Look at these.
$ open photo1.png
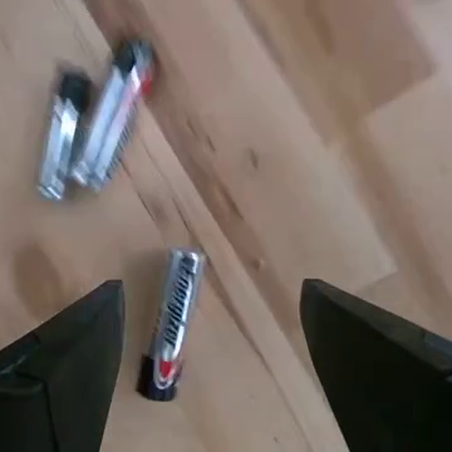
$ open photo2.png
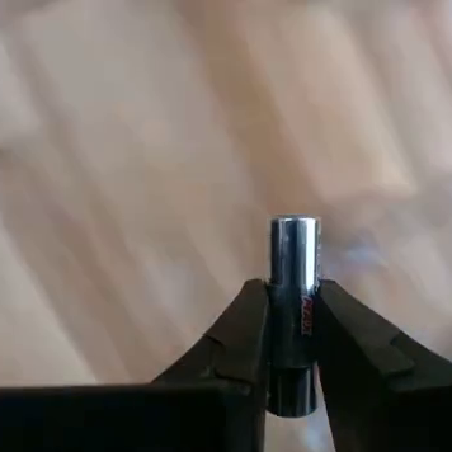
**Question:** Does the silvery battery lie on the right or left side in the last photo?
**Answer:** Right

